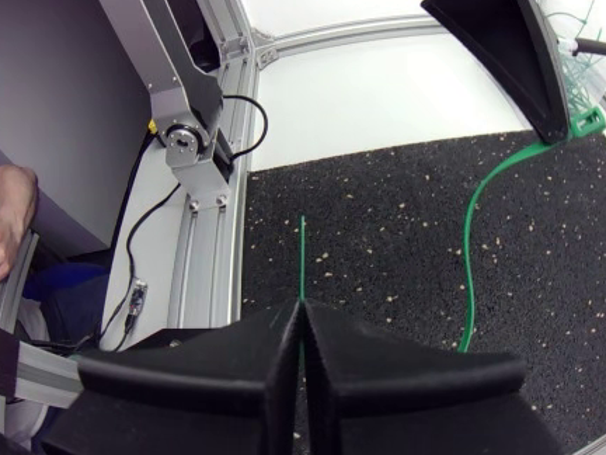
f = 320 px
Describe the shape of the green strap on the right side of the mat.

Long, thin and curved

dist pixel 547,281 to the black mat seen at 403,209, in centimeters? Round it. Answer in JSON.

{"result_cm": 19}

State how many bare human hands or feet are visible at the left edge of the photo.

There is one, partly in view.

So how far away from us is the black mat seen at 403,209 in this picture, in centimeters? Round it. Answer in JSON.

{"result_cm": 35}

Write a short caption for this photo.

Robot gripper holding a thin green strip

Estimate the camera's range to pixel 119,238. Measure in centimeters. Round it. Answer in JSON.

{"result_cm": 45}

